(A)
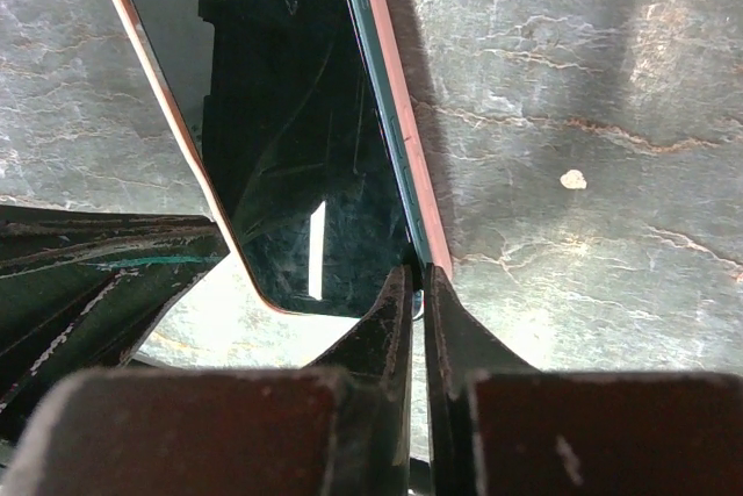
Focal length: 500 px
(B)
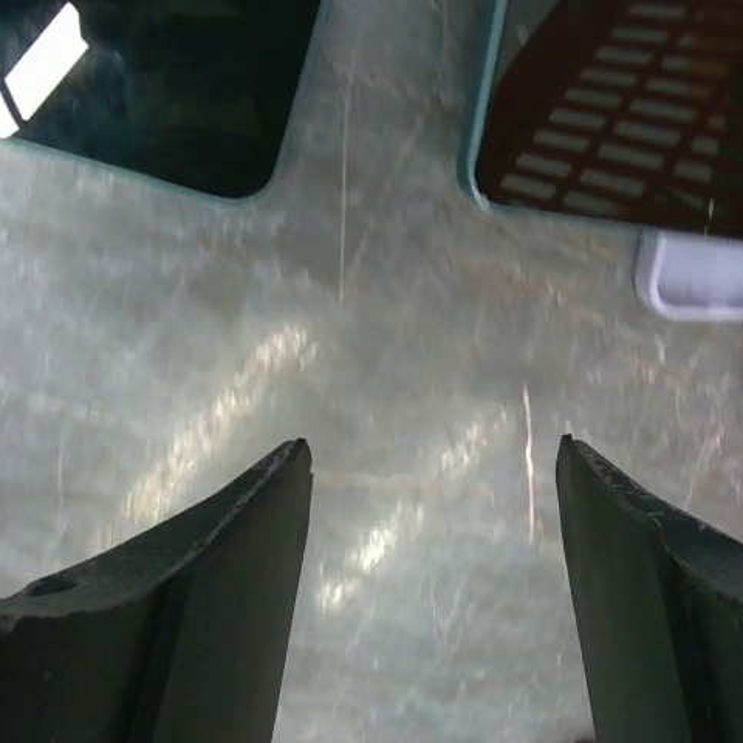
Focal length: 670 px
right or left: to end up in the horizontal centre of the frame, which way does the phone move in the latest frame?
right

